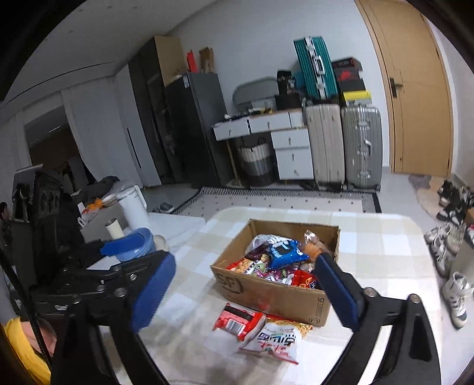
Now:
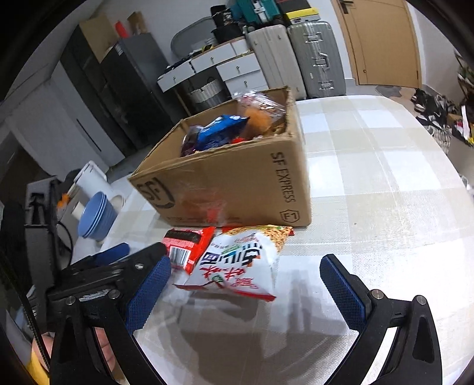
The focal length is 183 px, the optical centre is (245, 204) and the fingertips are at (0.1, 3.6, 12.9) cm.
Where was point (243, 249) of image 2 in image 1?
[285, 336]
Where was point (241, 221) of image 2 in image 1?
[282, 316]
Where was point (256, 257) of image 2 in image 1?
[293, 342]
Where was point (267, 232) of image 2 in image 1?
[299, 328]
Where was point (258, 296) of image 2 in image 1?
[289, 361]
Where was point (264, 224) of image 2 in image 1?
[297, 321]
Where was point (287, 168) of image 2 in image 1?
[323, 304]
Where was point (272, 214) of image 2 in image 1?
[304, 317]
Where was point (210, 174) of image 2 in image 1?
[277, 292]
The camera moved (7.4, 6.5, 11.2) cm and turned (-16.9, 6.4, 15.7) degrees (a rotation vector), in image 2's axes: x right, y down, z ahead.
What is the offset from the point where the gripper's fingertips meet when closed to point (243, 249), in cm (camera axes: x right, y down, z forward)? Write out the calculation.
In image 1: (285, 336)
Lens distortion: too large to triangulate
Depth by eye ≈ 14.4 cm
Right of the camera = (x - centre x) * depth / focal length = (243 - 245) * 14.4 / 183 = -0.2 cm
Down from the camera = (y - centre y) * depth / focal length = (249 - 204) * 14.4 / 183 = 3.5 cm
Offset = (right, down, depth) - fingertips = (-0.2, 3.5, 14.4) - (0.1, 3.6, 12.9) = (-0.3, -0.1, 1.5) cm
Would closing now pinch that exact spot? maybe
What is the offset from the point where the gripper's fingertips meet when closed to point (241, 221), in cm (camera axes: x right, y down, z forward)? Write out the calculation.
In image 1: (282, 316)
Lens distortion: too large to triangulate
Depth by eye ≈ 19.7 cm
Right of the camera = (x - centre x) * depth / focal length = (241 - 245) * 19.7 / 183 = -0.4 cm
Down from the camera = (y - centre y) * depth / focal length = (221 - 204) * 19.7 / 183 = 1.8 cm
Offset = (right, down, depth) - fingertips = (-0.4, 1.8, 19.7) - (0.1, 3.6, 12.9) = (-0.5, -1.8, 6.8) cm
Would closing now pinch that exact spot? no
